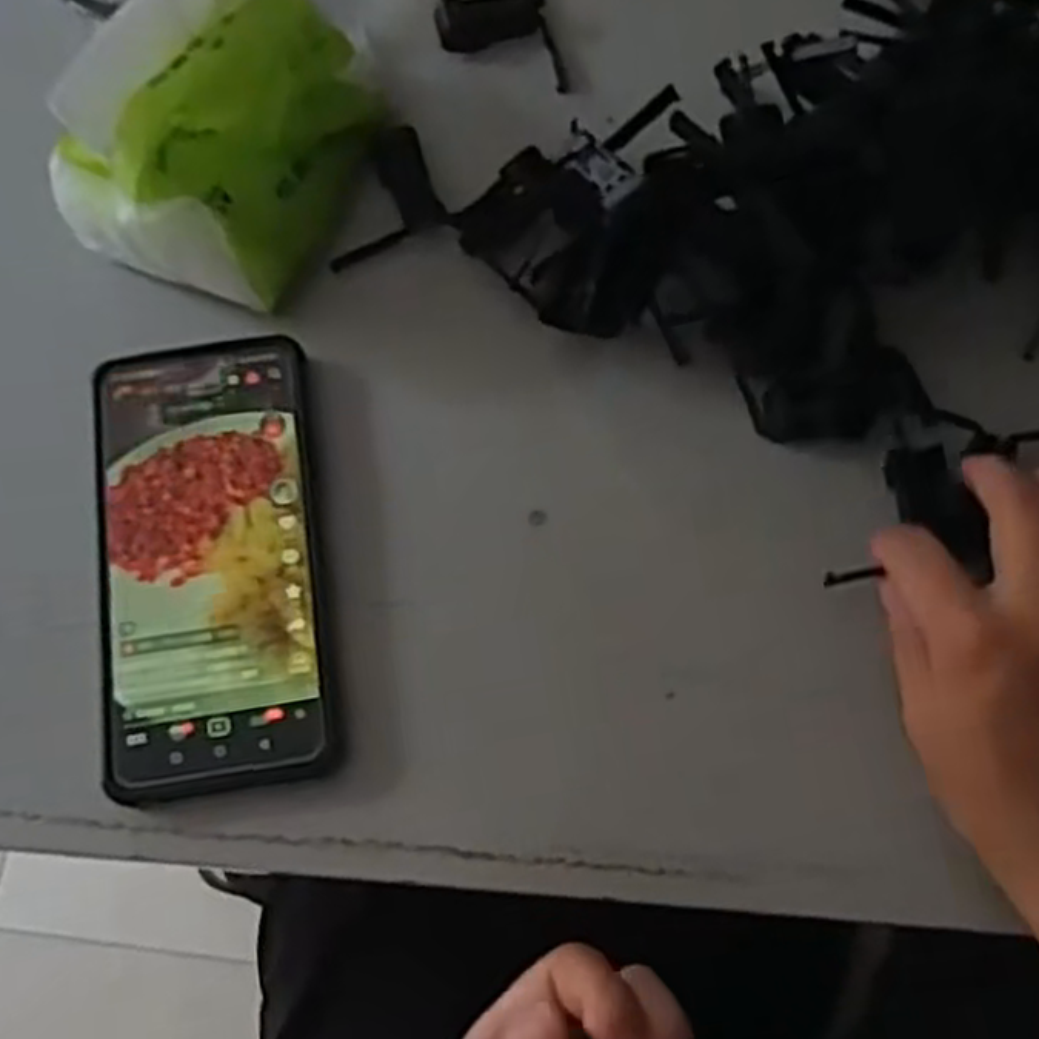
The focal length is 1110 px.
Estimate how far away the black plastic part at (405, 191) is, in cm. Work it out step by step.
Edges: (330, 266), (450, 213)
Physical size parallel to the image plane ≈ 5.4 cm
Size in pixels = √((450 − 330)² + (266 − 213)²) = 131 px
Distance from the camera = focal length × physical size / size in pixels = 1110 × 5.4 / 131 = 45.8 cm
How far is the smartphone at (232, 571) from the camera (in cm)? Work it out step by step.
Edges: (182, 349), (226, 791)
Physical size parallel to the image plane ≈ 16.1 cm
Size in pixels = √((226 − 182)² + (791 − 349)²) = 444 px
Distance from the camera = focal length × physical size / size in pixels = 1110 × 16.1 / 444 = 40.2 cm
